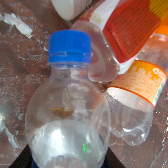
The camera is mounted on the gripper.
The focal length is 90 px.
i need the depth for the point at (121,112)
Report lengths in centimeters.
11.1 cm
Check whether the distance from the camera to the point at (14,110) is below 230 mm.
yep
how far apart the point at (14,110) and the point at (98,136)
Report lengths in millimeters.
98 mm
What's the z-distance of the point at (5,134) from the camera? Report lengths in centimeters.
9.6 cm
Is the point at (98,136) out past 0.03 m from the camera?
yep
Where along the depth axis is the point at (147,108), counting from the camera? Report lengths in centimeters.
11.8 cm
